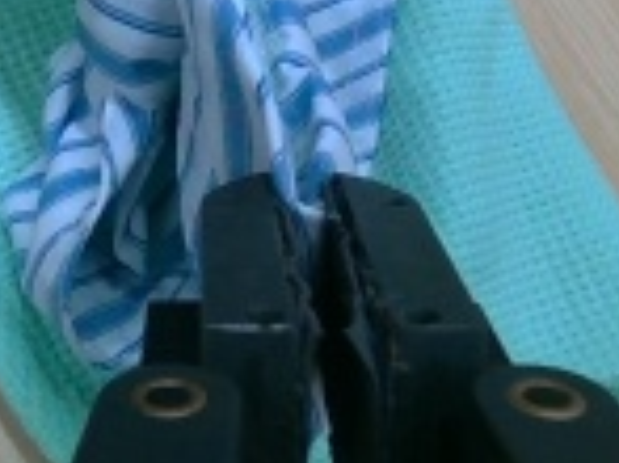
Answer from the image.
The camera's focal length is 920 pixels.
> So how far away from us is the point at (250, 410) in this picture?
Roughly 76 mm from the viewpoint.
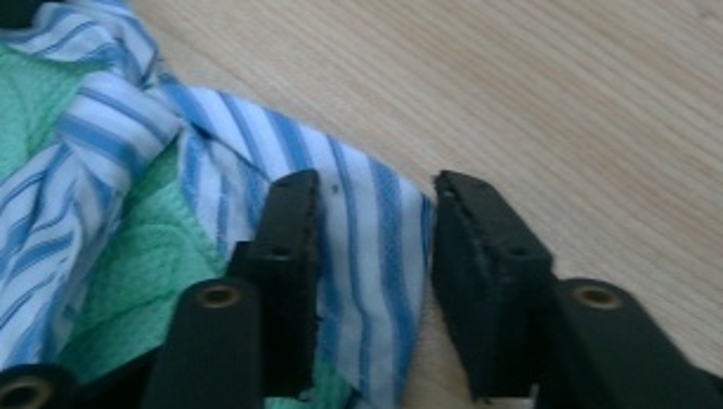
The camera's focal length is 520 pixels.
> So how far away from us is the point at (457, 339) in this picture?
Roughly 84 mm from the viewpoint.
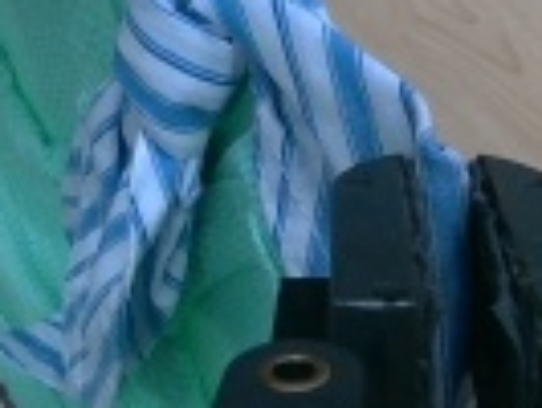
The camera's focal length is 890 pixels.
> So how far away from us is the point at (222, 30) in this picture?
Roughly 106 mm from the viewpoint.
